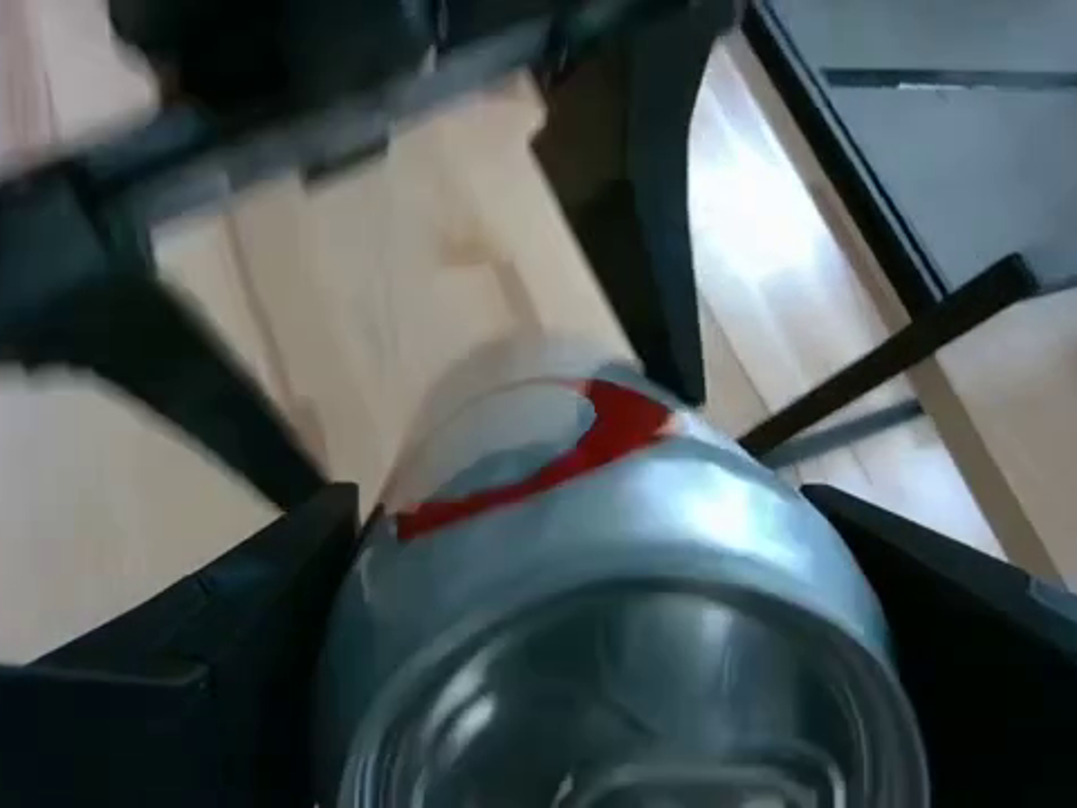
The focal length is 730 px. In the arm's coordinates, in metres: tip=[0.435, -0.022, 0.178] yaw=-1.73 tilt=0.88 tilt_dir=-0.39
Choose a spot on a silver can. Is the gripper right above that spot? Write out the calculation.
Silver can: pixel (609, 647)
Spot straight below the gripper: (606, 522)
Offset right in the image ~ -0.013 m
Offset up in the image ~ -0.024 m
Image right, in the arm's axes = (cos(yaw), sin(yaw)) = (cos(-1.73), sin(-1.73)) = (-0.159, -0.987)
Image up, in the arm's axes = (-sin(yaw), cos(yaw)) = (0.987, -0.159)
Move = offset right * image right + offset up * image up = -0.013 * (-0.159, -0.987) + (-0.024) * (0.987, -0.159) = (-0.022, 0.017) m
New position = tip + move = (0.435, -0.022) + (-0.022, 0.017) = (0.413, -0.005) m
Length of the move = sqrt((-0.022)**2 + 0.017**2) = 0.028 m
Lined up (within 0.02 m)? 0.028 >= 0.02, so no
